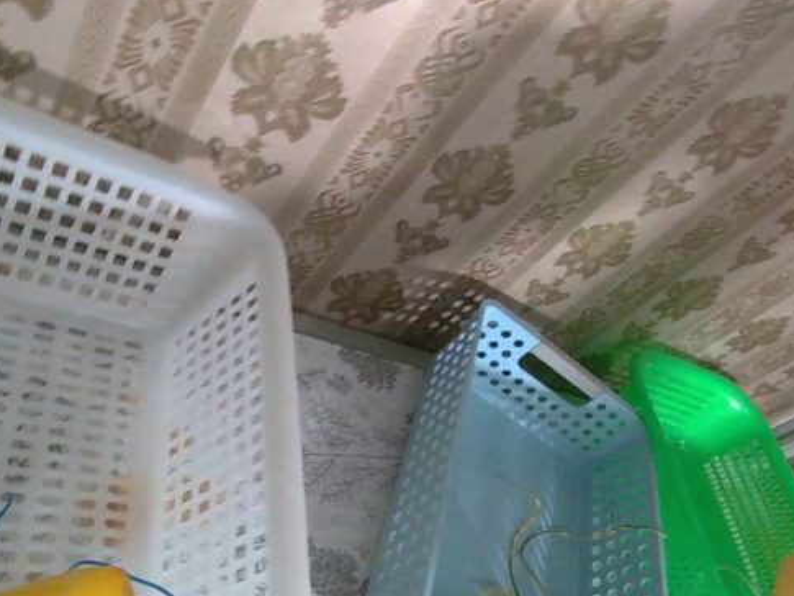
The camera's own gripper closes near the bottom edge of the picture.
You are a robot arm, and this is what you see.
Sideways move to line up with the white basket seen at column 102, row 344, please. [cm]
Roughly 20.5 centimetres to the left for the white basket seen at column 102, row 344.
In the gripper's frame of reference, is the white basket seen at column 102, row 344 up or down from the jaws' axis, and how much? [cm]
The up/down offset of the white basket seen at column 102, row 344 from the tool axis, in the gripper frame, is 8.4 centimetres down.
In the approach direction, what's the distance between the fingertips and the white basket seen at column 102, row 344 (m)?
Around 0.274 metres to go.
